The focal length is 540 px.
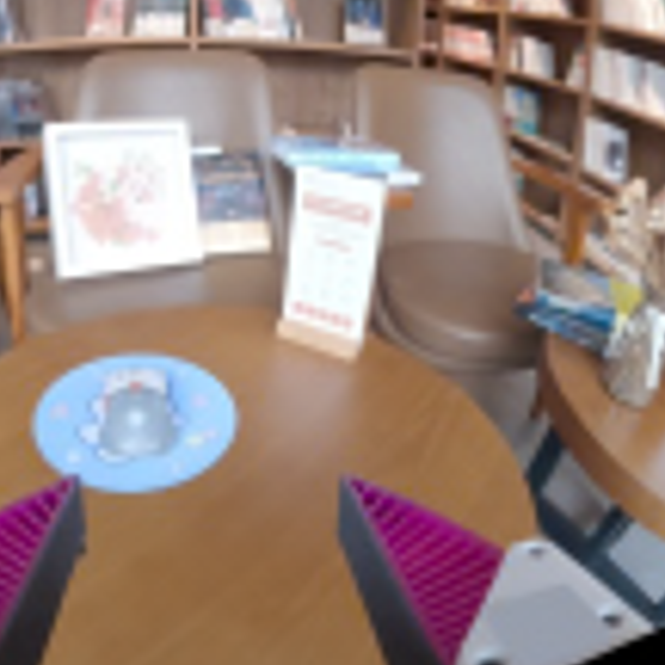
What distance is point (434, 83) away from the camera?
1239 mm

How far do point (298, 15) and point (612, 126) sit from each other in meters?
1.567

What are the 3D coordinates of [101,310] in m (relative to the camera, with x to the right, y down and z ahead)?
(-0.369, -0.031, 0.813)

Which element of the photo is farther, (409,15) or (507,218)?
(409,15)

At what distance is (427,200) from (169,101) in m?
0.649

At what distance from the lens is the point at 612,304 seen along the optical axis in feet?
2.576

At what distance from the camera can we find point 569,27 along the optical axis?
241.4cm

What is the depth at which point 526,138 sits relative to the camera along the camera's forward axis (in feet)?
9.131

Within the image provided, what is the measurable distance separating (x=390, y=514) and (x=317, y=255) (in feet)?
1.651

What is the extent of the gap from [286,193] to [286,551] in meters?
0.896

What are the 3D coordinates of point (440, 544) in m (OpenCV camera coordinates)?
(0.028, 0.050, 0.120)

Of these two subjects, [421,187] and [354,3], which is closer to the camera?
[421,187]

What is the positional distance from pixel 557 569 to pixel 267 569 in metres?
0.332

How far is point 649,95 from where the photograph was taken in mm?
1849

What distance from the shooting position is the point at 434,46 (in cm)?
356.2

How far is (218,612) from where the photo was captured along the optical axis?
1.146 ft

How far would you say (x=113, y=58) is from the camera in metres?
1.011

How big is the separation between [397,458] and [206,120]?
88.1 centimetres

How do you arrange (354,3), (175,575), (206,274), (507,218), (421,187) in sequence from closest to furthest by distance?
(175,575), (206,274), (421,187), (507,218), (354,3)

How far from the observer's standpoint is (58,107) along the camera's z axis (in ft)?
6.129

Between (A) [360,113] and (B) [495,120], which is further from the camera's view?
(B) [495,120]

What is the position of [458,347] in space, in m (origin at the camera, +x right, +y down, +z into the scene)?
(0.230, 0.030, 0.957)

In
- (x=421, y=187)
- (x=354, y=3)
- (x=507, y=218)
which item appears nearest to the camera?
(x=421, y=187)
